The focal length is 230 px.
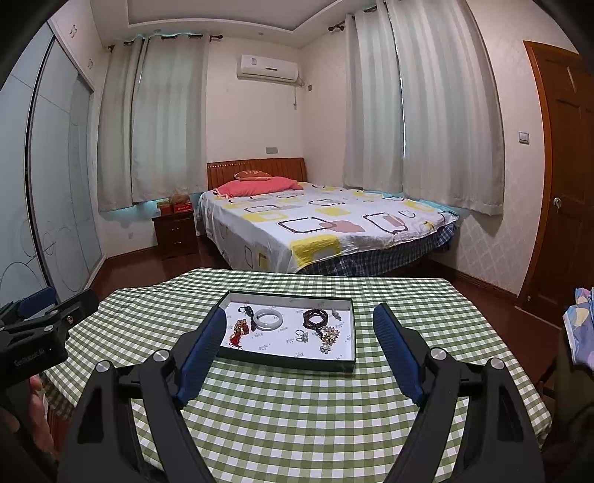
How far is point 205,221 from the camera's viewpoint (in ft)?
7.089

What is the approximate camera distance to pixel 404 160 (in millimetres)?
1765

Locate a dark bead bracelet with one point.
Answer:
[314,318]

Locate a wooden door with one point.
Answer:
(564, 178)

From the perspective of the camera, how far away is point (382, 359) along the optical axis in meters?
0.388

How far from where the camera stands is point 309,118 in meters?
2.786

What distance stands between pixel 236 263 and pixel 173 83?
2.266m

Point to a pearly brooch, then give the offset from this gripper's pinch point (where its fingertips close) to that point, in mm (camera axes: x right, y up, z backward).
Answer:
[328, 338], offset (59, -154, -329)

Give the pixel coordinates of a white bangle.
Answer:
[267, 319]

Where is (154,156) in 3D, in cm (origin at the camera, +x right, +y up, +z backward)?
(-158.3, 100.4, -196.4)

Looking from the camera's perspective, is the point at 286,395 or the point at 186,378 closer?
the point at 186,378

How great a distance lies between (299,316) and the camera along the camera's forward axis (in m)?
0.535

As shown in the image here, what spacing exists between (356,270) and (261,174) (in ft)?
6.104

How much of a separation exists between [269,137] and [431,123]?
6.785 feet

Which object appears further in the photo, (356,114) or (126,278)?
(356,114)

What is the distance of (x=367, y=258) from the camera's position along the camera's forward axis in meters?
1.006

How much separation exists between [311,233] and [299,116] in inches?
105.79

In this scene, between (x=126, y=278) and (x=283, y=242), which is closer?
(x=283, y=242)

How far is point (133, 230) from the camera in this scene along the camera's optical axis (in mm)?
2132

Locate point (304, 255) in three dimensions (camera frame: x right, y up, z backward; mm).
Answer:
(17, -21, -828)

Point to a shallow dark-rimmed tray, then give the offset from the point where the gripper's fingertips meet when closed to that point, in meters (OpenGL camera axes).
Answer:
(285, 362), offset (-0.027, -0.168, -0.247)

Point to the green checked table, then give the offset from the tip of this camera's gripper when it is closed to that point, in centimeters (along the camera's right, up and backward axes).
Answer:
(297, 409), offset (-0.6, -21.8, -16.9)

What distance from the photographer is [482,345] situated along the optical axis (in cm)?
35.9
